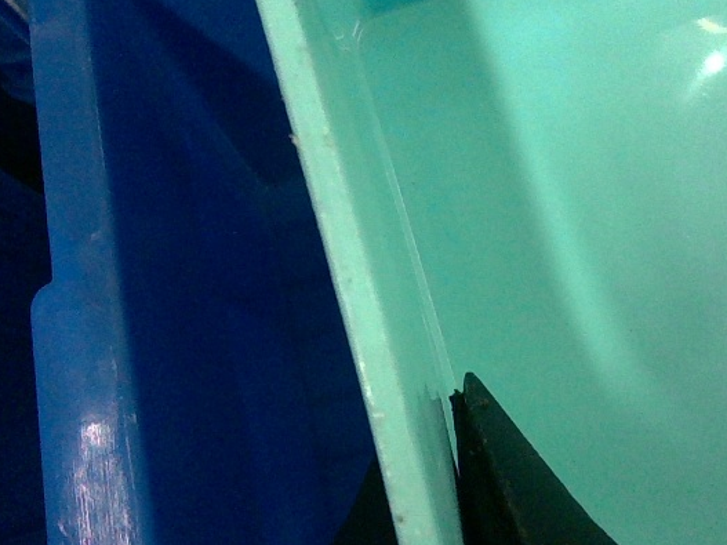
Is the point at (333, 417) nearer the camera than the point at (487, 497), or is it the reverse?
the point at (487, 497)

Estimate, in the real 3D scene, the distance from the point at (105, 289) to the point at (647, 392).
136 mm

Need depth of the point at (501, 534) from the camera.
70 mm

